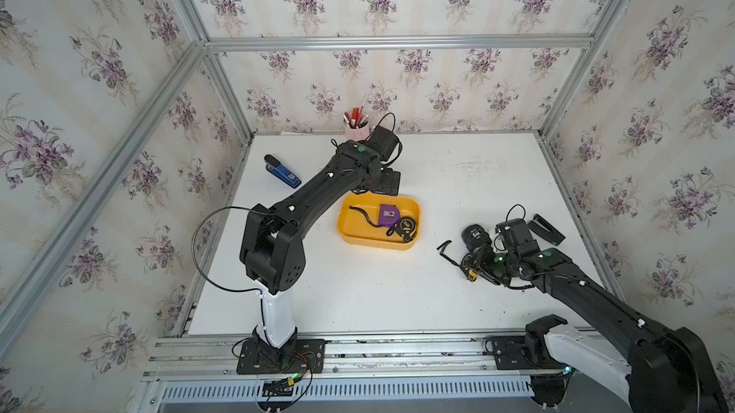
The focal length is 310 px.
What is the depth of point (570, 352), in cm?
58.1
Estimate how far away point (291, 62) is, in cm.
103.9
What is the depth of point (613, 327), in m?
0.469
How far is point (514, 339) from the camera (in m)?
0.765
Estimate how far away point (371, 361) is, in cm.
74.5
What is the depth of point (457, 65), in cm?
106.3
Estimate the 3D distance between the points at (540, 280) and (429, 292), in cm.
33.4
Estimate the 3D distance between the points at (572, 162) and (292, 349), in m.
1.062
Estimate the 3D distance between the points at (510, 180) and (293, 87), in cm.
83.4
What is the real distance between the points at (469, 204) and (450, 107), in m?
0.387
